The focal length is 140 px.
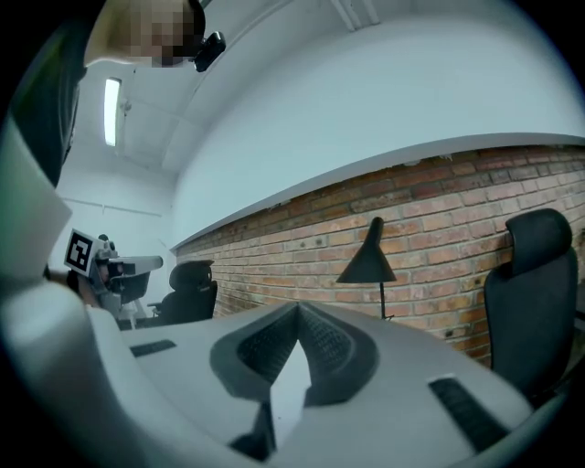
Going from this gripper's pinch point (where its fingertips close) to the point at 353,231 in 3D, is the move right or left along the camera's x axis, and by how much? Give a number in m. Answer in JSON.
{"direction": "right", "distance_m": 0.236}

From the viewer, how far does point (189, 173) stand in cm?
177.2

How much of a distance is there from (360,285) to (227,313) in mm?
1063

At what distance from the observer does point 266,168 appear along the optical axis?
0.654 metres

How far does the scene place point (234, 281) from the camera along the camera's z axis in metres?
0.947

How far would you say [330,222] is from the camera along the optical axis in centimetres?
58.6

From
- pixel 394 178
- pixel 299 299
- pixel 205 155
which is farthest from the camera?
pixel 205 155

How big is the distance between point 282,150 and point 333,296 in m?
0.704

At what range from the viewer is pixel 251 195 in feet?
2.284

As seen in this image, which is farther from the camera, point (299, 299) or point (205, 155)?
point (205, 155)

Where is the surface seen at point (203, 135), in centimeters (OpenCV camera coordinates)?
(-152.0, -160.4, 173.9)

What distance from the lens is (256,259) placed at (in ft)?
2.717

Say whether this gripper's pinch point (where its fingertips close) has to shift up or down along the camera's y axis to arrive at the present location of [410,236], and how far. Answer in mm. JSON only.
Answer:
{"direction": "up", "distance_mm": 42}

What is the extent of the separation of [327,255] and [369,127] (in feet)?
1.717

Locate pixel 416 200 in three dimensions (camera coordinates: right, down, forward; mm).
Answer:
(438, -119, 402)

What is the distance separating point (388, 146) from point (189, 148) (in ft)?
10.681

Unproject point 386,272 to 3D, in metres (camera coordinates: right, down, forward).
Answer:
(0.188, 0.082, 0.252)

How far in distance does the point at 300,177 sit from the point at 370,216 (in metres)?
0.315

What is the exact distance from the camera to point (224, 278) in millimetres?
1035

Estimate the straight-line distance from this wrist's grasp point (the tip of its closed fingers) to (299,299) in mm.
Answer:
588

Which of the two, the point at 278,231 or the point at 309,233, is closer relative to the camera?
the point at 309,233

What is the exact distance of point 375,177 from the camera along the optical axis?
1.613 ft

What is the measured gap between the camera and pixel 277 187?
0.594 metres

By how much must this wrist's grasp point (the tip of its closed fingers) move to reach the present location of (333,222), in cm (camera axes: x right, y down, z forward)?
(16.7, -9.9, 47.3)

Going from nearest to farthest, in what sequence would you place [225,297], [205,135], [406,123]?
[406,123] < [225,297] < [205,135]

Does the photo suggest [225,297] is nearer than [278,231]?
No

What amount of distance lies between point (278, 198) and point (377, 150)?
460 mm
